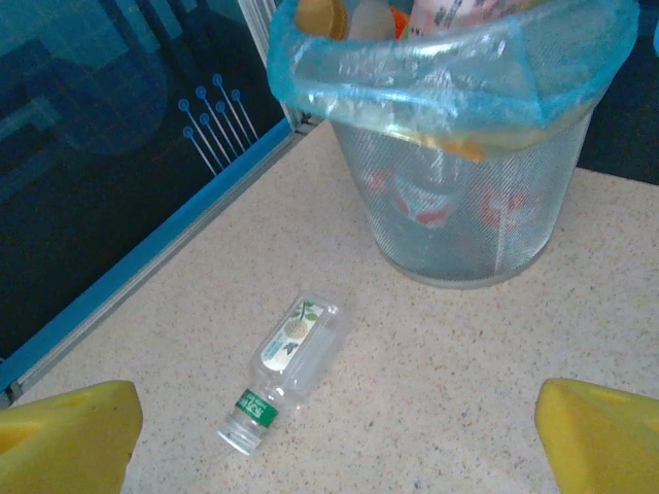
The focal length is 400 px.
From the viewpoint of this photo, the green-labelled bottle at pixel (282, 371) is 37.7 cm away.
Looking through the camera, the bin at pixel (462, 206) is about 33.9 cm away.
